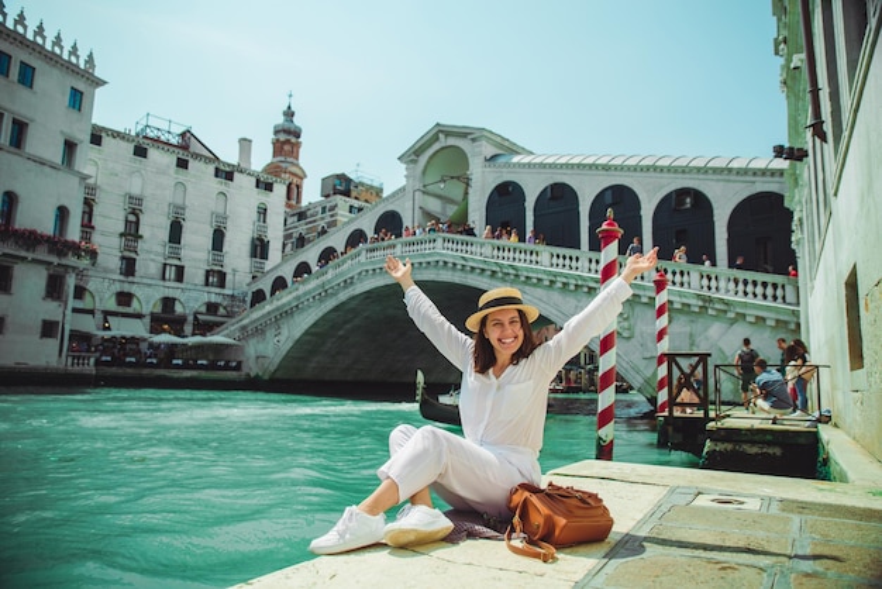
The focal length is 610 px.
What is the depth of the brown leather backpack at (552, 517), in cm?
173.0
